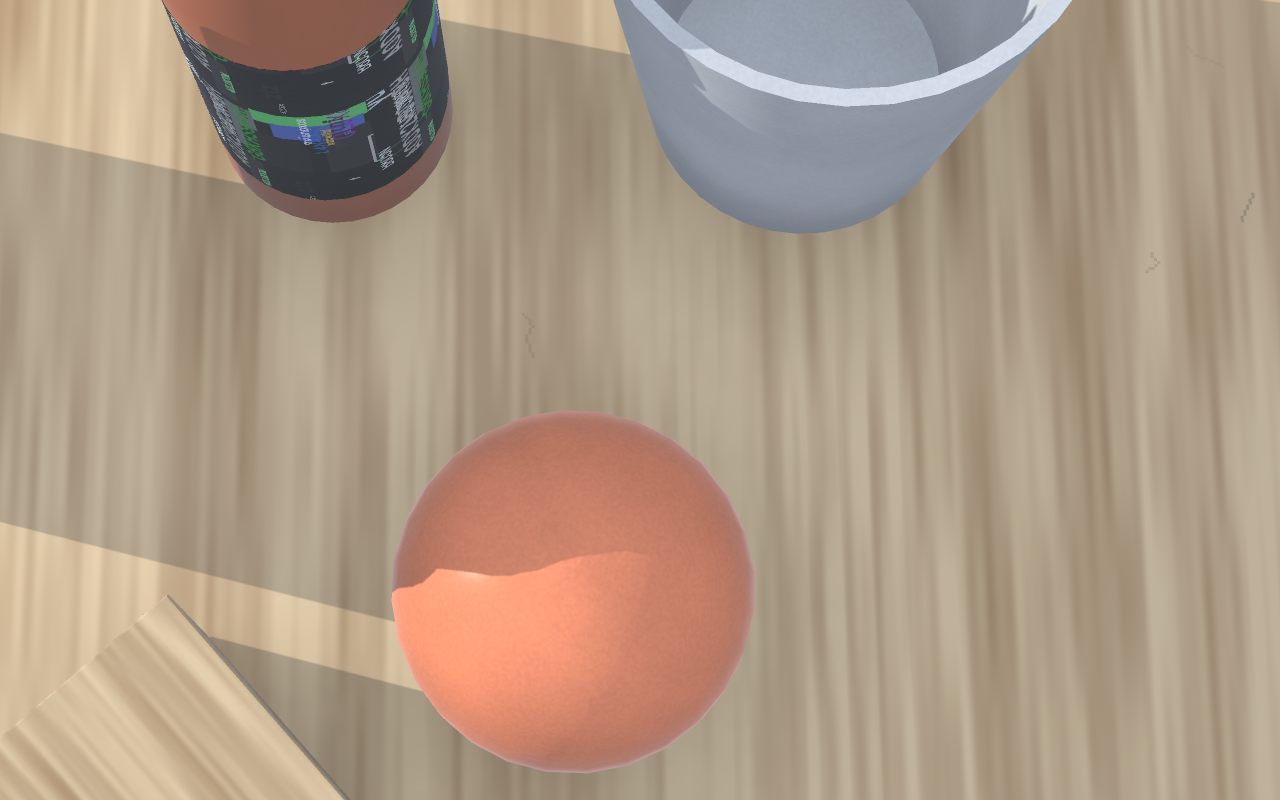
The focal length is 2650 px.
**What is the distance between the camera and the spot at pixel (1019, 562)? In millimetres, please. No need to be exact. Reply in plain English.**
Depth: 524 mm.

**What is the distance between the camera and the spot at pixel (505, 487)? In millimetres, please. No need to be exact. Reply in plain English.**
Depth: 464 mm.

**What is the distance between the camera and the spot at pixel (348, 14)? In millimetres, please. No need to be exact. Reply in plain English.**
Depth: 442 mm.

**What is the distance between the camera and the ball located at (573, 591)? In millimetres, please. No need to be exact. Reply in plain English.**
Depth: 455 mm.

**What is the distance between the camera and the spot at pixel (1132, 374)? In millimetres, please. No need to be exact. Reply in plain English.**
Depth: 534 mm.

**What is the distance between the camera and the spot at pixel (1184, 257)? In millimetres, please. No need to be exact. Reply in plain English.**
Depth: 540 mm.

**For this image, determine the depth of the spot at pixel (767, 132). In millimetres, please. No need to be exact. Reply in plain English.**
456 mm.

